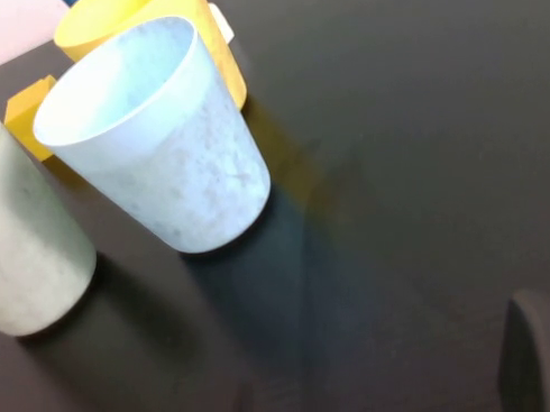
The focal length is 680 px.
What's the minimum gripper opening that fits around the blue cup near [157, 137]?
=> About 6 cm.
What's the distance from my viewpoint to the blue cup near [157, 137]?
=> About 23 cm.
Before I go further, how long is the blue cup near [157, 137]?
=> About 10 cm.
